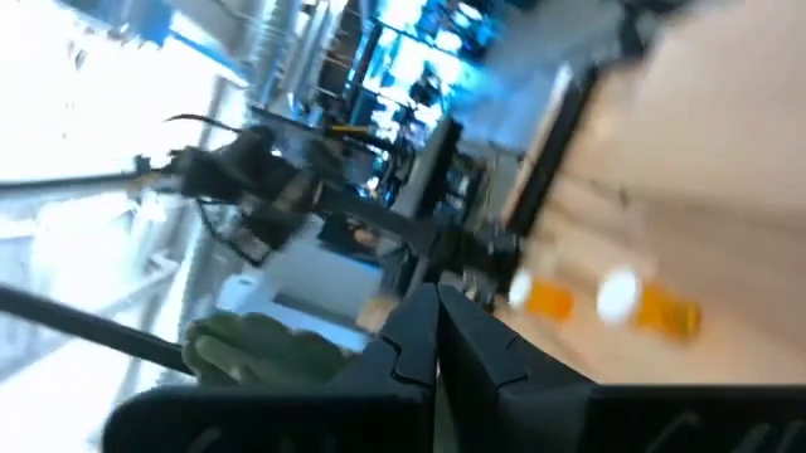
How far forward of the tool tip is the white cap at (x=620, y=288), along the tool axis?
roughly 20.3 centimeters
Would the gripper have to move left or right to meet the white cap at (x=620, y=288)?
right
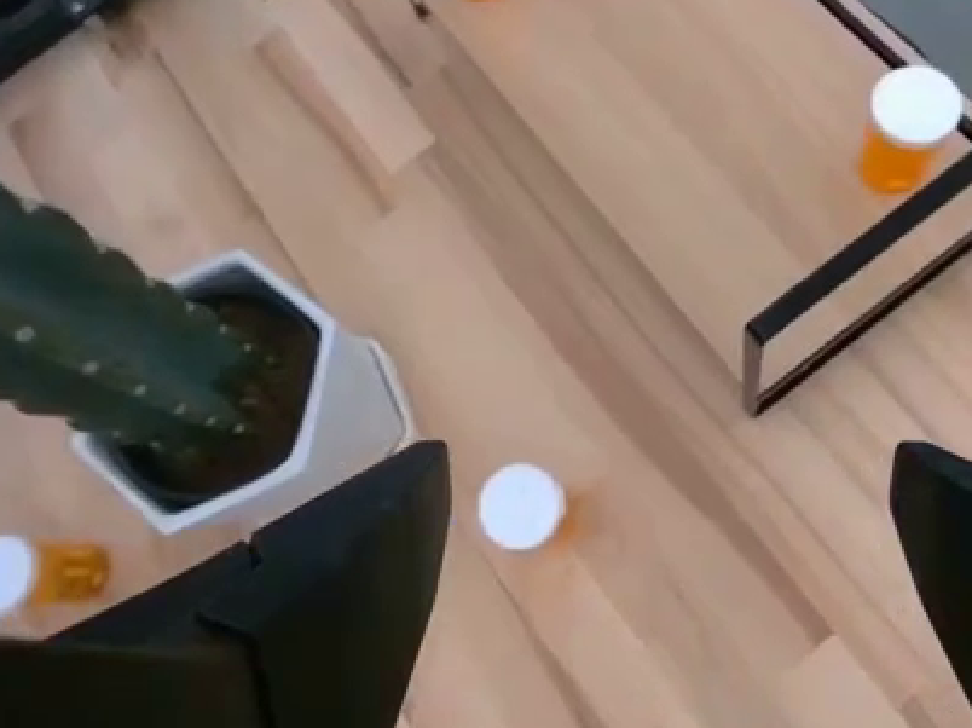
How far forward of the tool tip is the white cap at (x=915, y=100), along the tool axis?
roughly 32.2 centimeters
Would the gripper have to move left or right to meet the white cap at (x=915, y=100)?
right
